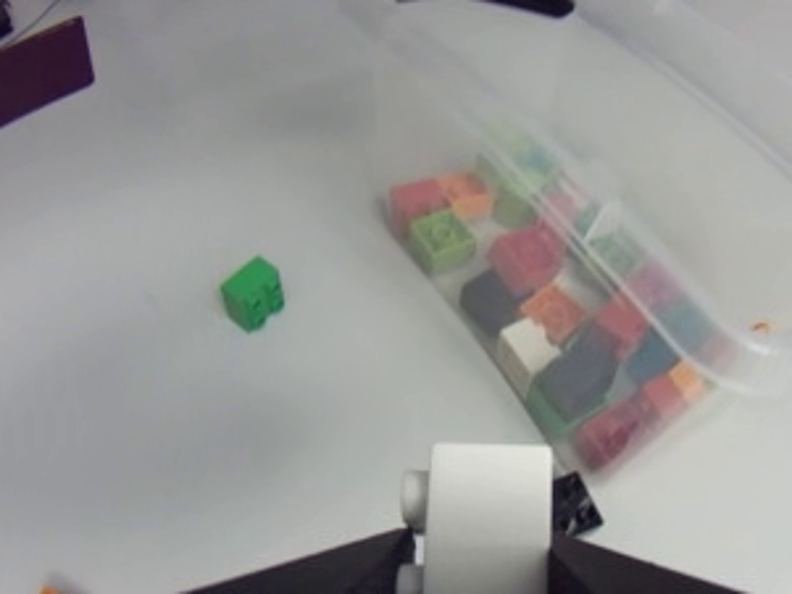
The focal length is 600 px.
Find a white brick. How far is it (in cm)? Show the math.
Location: (490, 511)
Opposite edges: (417, 545), (551, 545)
Size in the image = 551 - 417 = 134 px
True size: about 2.1 cm
Depth = focal length * true size / size in the image = 600 * 2.1 / 134 = 9.4 cm
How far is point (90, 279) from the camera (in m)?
0.345
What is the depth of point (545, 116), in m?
0.402
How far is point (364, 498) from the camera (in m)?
0.299
